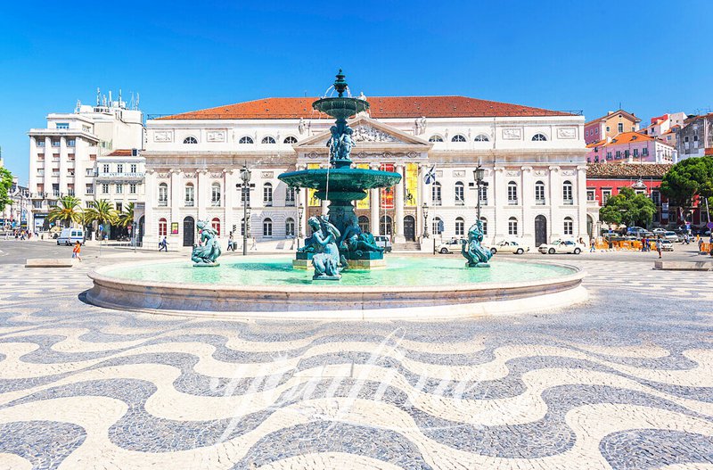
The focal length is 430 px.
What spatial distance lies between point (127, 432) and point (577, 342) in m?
5.18

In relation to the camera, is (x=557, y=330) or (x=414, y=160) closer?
(x=557, y=330)

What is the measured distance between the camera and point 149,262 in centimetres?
1417

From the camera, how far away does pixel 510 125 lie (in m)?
45.3

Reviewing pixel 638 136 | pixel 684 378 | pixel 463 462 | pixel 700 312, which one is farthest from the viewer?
pixel 638 136

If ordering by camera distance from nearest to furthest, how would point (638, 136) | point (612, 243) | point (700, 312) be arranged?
point (700, 312) → point (612, 243) → point (638, 136)

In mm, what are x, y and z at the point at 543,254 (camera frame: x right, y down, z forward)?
(14935, 1568, 34781)

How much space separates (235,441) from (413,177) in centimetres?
4188

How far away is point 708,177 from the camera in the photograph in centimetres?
5425

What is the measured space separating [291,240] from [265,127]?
1241 centimetres

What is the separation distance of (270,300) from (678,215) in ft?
227

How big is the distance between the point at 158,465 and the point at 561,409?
3015mm

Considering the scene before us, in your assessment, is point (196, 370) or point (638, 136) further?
point (638, 136)

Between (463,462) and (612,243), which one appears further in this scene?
(612,243)

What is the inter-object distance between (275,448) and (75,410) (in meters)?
1.81

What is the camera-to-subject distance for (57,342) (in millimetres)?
5684

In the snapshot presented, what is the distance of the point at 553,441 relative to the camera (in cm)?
303

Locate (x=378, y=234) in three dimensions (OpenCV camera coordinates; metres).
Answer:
(2.18, -0.09, 43.31)

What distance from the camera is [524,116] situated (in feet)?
148

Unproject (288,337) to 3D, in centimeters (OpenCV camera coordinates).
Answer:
(-92, 138, 584)

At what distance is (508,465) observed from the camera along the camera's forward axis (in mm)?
2729

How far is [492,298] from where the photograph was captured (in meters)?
7.57

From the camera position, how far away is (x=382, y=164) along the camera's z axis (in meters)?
43.5
